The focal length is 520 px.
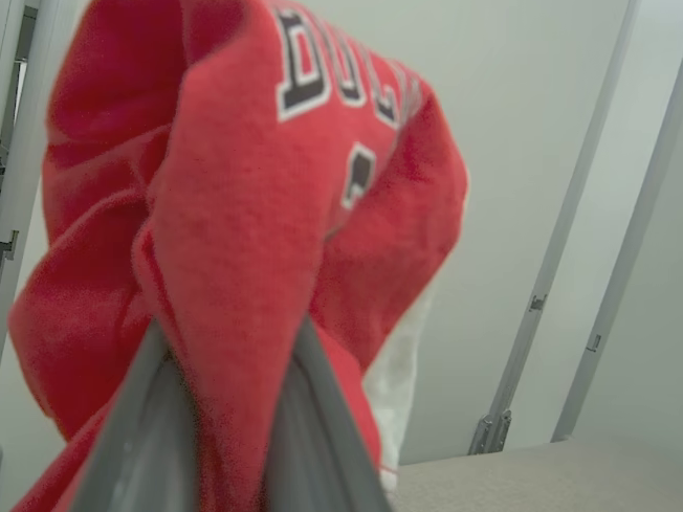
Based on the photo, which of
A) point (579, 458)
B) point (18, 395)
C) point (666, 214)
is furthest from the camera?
point (666, 214)

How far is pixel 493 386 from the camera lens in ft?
4.089

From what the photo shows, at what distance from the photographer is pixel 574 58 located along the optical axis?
1028 millimetres

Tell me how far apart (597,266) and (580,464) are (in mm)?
577

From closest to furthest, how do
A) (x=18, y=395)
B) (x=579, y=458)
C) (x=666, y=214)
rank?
(x=18, y=395), (x=579, y=458), (x=666, y=214)

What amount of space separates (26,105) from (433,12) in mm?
582

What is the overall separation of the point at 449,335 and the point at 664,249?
1.341 feet

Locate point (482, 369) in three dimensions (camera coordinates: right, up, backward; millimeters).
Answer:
(289, -237, -1185)

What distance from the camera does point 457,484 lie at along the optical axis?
1.898ft

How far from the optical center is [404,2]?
0.723 metres

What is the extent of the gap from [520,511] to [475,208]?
540 mm

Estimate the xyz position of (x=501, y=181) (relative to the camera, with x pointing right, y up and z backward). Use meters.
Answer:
(0.287, 0.139, -1.008)

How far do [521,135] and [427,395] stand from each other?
525 millimetres

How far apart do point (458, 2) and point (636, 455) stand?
2.303ft

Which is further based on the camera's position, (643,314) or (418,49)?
(643,314)

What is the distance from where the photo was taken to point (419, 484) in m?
0.554

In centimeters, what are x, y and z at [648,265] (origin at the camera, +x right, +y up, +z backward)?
(55.5, -1.4, -105.9)

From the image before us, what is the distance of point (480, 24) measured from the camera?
2.739 ft

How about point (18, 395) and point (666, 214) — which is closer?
point (18, 395)

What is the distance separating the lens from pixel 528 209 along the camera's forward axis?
3.597 feet

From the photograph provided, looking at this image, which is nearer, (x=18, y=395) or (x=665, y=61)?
(x=18, y=395)

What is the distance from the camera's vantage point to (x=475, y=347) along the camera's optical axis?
114.0 cm

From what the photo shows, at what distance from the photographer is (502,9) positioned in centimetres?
85.5
